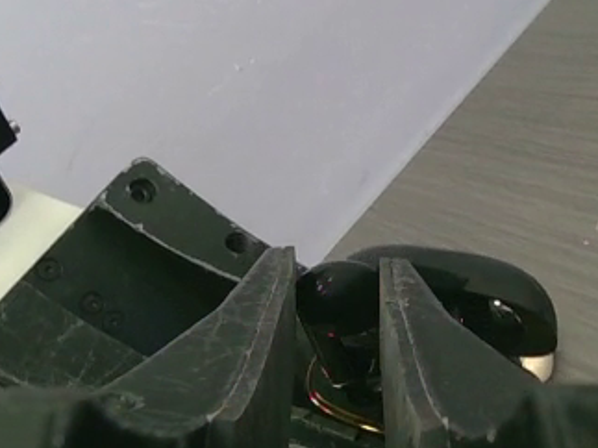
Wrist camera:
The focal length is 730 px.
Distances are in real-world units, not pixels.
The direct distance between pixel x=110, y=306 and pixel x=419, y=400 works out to 14.1 centimetres.
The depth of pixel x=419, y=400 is 8.1 centimetres.
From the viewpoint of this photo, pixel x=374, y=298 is 14.8 centimetres away.
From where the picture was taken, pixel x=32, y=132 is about 61.8 centimetres away.
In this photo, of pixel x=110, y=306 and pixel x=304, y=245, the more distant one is pixel x=304, y=245.
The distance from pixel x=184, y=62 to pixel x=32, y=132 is 14.6 centimetres.
